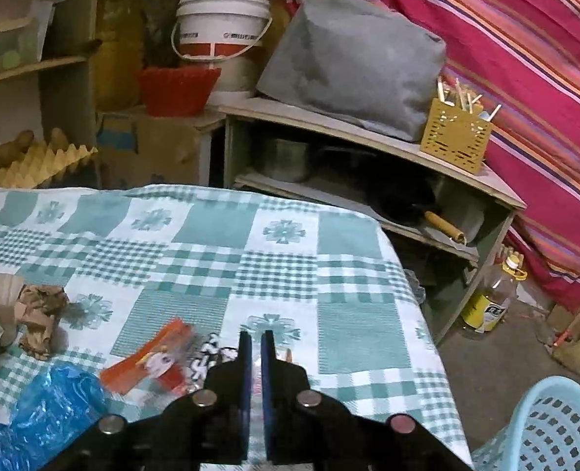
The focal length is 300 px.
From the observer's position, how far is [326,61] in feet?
2.204

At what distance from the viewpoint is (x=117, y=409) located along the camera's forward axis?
15.2cm

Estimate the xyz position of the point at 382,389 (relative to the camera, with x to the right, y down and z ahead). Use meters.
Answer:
(0.074, 0.115, 0.203)

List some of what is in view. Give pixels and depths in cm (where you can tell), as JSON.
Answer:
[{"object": "orange wrapper", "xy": [155, 360]}, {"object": "low shelf", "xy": [376, 144], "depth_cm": 62.6}, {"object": "crumpled brown paper", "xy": [42, 316], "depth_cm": 17.2}, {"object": "bottle", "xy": [494, 297], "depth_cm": 87.4}, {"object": "blue plastic bag", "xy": [28, 429], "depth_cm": 9.6}]

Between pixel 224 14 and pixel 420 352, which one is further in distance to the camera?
pixel 224 14

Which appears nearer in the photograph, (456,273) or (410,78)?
(410,78)

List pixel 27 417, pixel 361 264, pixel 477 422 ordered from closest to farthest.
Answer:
pixel 27 417 → pixel 361 264 → pixel 477 422

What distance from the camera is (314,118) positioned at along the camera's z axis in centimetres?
68.9

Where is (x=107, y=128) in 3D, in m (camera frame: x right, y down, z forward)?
(-0.474, -0.297, 0.662)

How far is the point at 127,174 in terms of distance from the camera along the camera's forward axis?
70.7cm

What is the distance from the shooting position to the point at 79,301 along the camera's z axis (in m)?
0.219

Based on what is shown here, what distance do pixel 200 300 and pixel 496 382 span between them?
42.42 inches

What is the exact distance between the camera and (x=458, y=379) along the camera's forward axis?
0.789 metres

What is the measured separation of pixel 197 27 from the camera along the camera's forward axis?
2.365 ft

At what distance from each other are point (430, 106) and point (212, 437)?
2.389 feet

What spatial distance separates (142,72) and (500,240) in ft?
3.277

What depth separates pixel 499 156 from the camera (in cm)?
83.0

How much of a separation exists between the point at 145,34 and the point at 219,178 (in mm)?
570
